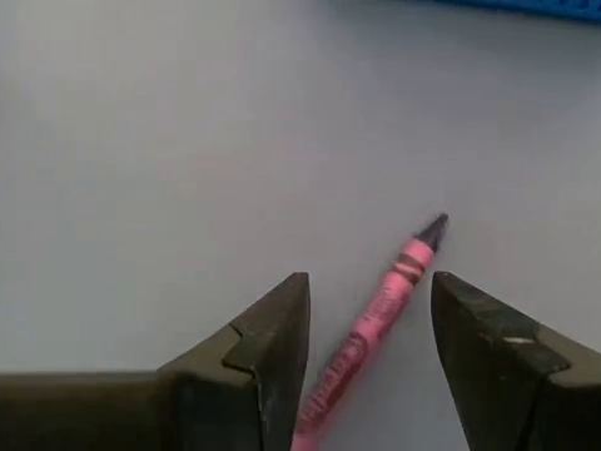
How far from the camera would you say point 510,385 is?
0.223 feet

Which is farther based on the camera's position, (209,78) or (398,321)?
(209,78)

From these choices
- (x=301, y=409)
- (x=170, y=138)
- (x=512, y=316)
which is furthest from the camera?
(x=170, y=138)

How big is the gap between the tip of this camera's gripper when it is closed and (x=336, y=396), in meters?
0.029

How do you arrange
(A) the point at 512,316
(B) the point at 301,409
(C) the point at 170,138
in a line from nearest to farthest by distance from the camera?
(A) the point at 512,316 → (B) the point at 301,409 → (C) the point at 170,138

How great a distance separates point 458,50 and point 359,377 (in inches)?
4.57

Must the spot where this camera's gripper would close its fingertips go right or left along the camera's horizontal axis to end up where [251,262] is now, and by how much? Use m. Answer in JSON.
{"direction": "left", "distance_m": 0.034}

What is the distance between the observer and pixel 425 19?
0.146 metres

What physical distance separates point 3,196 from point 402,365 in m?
0.131

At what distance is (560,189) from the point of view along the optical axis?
0.124 meters

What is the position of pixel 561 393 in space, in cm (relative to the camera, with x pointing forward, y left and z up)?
(5.5, -3.7, -2.4)

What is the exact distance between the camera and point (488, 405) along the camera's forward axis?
75 mm

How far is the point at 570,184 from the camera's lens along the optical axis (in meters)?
0.124

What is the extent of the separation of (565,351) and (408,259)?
0.055 meters

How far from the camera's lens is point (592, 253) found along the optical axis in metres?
0.117

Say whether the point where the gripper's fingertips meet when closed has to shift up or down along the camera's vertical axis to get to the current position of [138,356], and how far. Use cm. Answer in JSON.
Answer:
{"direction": "down", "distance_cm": 1.8}

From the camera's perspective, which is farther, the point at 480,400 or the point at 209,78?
the point at 209,78

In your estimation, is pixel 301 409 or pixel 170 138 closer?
pixel 301 409

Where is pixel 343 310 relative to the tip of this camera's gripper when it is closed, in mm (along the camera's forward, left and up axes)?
(9, 7, -6)

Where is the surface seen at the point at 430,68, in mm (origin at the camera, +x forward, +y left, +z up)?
(139, -46, 55)

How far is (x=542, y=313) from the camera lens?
113 millimetres

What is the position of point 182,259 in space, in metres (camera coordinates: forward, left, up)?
(0.124, 0.035, -0.010)

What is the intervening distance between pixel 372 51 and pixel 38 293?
0.131 metres

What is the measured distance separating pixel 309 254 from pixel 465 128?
0.067 metres

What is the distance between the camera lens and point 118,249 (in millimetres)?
126

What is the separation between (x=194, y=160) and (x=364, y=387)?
0.282ft

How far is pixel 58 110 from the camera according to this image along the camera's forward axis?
14.2cm
